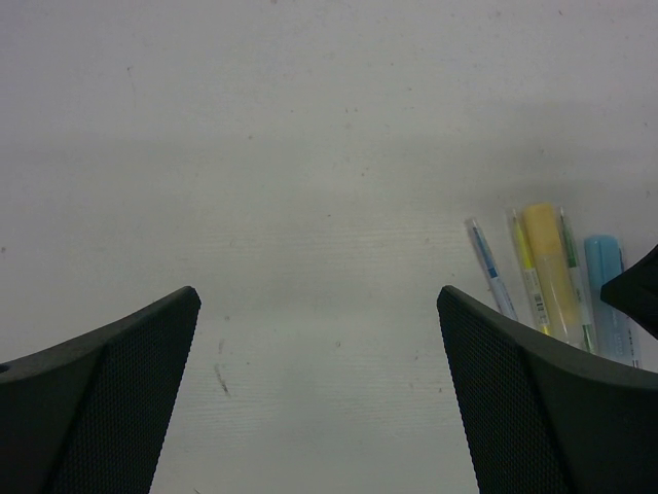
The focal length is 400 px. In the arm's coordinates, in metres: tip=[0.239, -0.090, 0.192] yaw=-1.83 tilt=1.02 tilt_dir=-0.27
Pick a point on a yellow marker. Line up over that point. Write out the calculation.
Yellow marker: at (540, 221)
Spot straight below the gripper: (316, 319)
Gap right in the image ≈ 0.183 m
Gap up in the image ≈ 0.079 m
Image right, in the arm's axes = (cos(yaw), sin(yaw)) = (cos(-1.83), sin(-1.83)) = (-0.256, -0.967)
Image up, in the arm's axes = (-sin(yaw), cos(yaw)) = (0.967, -0.256)
Move = gap right × image right + gap up × image up = 0.183 × (-0.256, -0.967) + 0.079 × (0.967, -0.256) = (0.030, -0.197) m
Goal = tip + move = (0.239, -0.090) + (0.030, -0.197) = (0.269, -0.287) m
Length of the move = √(0.030² + (-0.197)²) = 0.199 m
Lined up to begin with (within 0.02 m)? 0.199 ≥ 0.02, so no
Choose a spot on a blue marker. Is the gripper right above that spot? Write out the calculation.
Blue marker: at (501, 297)
Spot straight below the gripper: (316, 319)
Gap right in the image ≈ 0.154 m
Gap up in the image ≈ 0.018 m
Image right, in the arm's axes = (cos(yaw), sin(yaw)) = (cos(-1.83), sin(-1.83)) = (-0.256, -0.967)
Image up, in the arm's axes = (-sin(yaw), cos(yaw)) = (0.967, -0.256)
Move = gap right × image right + gap up × image up = 0.154 × (-0.256, -0.967) + 0.018 × (0.967, -0.256) = (-0.022, -0.154) m
Goal = tip + move = (0.239, -0.090) + (-0.022, -0.154) = (0.217, -0.244) m
Length of the move = √((-0.022)² + (-0.154)²) = 0.156 m
Lined up (within 0.02 m)? 0.156 ≥ 0.02, so no
